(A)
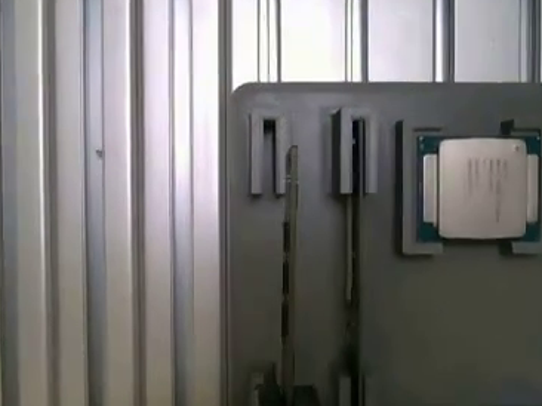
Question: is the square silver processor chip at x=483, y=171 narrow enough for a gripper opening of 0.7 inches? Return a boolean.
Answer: False

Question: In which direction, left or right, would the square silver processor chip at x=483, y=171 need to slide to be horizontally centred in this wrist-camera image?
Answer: Left.

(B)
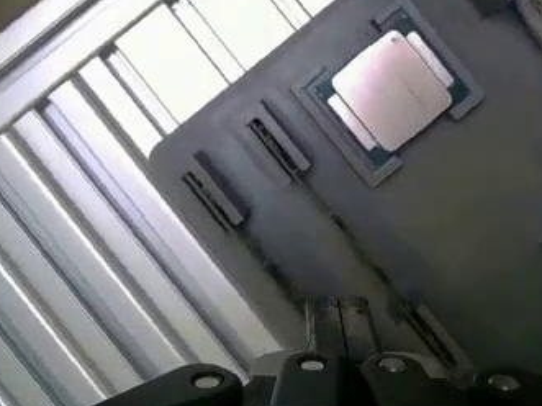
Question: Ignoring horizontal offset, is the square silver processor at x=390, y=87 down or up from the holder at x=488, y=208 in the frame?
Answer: Up.

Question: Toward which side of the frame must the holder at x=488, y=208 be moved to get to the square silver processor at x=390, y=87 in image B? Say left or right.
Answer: Left.

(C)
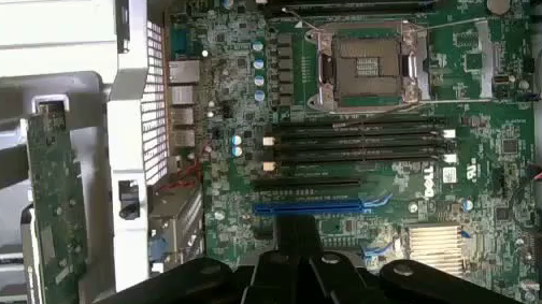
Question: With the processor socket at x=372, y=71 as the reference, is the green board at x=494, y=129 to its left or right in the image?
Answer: Right.

